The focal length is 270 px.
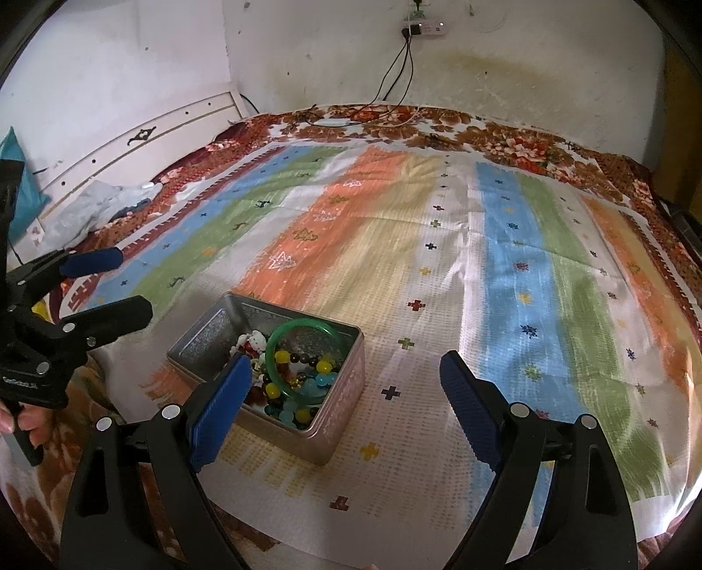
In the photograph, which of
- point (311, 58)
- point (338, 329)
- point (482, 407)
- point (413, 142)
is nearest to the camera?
point (482, 407)

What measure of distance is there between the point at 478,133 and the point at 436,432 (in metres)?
0.965

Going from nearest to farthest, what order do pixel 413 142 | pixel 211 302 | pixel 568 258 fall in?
1. pixel 211 302
2. pixel 568 258
3. pixel 413 142

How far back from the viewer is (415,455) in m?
0.173

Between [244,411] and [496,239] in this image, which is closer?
[244,411]

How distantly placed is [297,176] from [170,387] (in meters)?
0.542

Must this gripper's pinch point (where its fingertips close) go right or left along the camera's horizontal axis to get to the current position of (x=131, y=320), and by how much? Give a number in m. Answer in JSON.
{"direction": "left", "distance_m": 0.110}

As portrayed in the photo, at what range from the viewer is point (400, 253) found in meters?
0.371

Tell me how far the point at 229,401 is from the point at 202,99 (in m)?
1.402

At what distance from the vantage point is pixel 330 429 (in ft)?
0.527

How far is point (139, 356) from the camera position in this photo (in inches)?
9.56

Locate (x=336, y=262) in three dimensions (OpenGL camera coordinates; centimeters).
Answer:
(-1.9, 3.4, -36.4)

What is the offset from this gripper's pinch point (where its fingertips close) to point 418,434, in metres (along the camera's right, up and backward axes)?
(0.053, -0.080, -0.056)

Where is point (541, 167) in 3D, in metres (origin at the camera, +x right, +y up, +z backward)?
(0.608, 0.379, -0.634)

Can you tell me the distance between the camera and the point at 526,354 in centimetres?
23.6

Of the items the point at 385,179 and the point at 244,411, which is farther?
the point at 385,179

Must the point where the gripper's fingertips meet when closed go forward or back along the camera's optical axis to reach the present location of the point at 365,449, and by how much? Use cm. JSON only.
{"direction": "forward", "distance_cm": 5.3}

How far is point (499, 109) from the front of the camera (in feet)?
2.565

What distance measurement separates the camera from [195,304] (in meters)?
0.310

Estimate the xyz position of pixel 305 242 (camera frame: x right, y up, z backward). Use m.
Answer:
(-0.068, 0.068, -0.403)

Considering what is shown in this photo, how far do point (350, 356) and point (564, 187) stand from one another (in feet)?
2.648

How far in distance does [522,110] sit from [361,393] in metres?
1.168

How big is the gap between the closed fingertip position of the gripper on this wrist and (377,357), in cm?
12.9

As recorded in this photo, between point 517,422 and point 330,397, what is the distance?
0.114 meters

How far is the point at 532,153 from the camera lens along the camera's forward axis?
68.3cm

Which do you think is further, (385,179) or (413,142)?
(413,142)

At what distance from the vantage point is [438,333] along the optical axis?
26.6 centimetres
